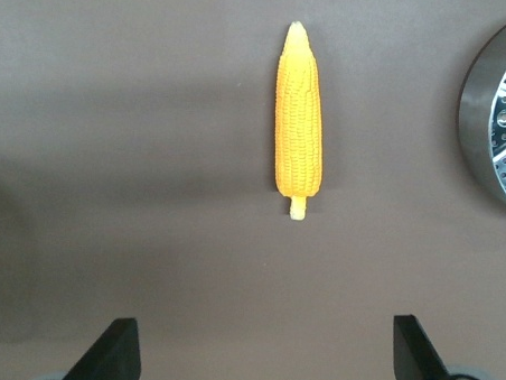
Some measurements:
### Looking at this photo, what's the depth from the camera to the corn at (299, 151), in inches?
Roughly 17.2 in.

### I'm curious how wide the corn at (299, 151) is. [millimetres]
roughly 45 mm

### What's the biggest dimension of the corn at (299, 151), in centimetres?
Around 20.4 cm, longest side.

